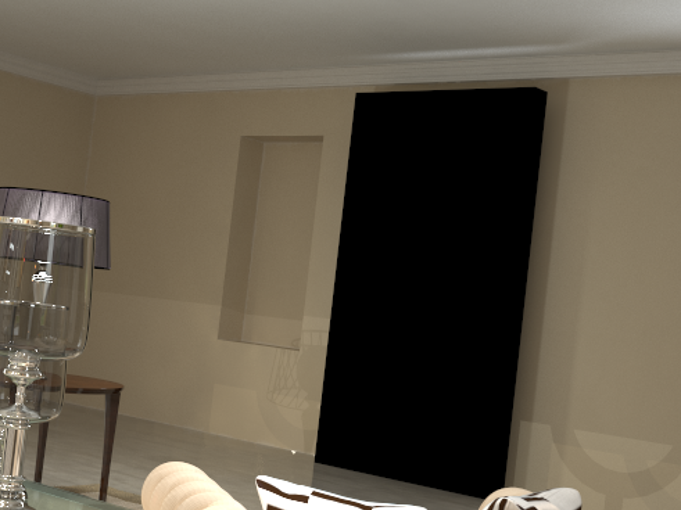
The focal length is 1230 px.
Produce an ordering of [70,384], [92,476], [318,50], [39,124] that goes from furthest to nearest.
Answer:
[39,124], [318,50], [92,476], [70,384]

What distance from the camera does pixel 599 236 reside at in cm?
637

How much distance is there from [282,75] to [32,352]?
545 cm

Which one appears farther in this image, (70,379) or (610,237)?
(610,237)

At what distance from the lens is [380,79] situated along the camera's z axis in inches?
287

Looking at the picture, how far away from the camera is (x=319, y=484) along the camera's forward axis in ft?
20.2

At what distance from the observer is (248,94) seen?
8.00 m

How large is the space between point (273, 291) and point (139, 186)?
133 centimetres

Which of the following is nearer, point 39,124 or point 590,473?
point 590,473

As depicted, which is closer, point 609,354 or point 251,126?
point 609,354

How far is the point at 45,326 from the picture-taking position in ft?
8.24

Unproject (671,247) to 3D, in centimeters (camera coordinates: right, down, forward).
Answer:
(164, -4, 613)

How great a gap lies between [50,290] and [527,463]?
4.39 meters

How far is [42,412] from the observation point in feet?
9.14

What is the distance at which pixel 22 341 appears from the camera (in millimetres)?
2496

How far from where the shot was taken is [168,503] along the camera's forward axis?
2090 millimetres

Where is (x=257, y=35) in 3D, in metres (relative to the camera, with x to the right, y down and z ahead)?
(-0.47, -1.23, 6.90)

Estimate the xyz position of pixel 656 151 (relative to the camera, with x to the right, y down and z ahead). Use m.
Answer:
(1.58, -0.52, 6.23)

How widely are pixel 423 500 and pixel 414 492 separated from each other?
0.83 ft

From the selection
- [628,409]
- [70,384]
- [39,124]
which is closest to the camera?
[70,384]

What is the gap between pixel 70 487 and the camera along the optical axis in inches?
201

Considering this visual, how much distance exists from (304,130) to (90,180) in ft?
6.60

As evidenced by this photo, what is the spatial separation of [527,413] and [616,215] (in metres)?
1.14
